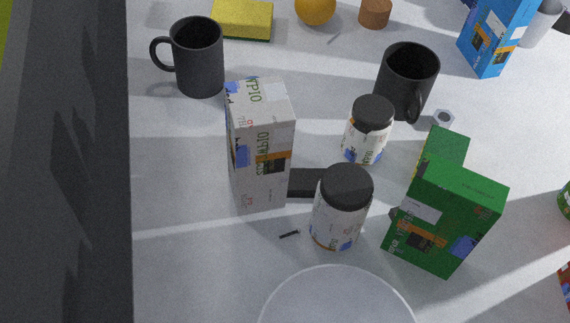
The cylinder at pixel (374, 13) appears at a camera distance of 89.3 centimetres.
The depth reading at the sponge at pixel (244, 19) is 86.0 centimetres.
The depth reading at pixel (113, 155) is 90.6 centimetres.
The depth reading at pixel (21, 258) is 40.9 centimetres.
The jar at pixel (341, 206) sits 56.1 centimetres from the camera.
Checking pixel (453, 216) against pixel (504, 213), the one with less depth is pixel (453, 216).
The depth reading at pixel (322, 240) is 63.4 centimetres.
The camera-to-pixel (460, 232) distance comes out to 55.3 centimetres.
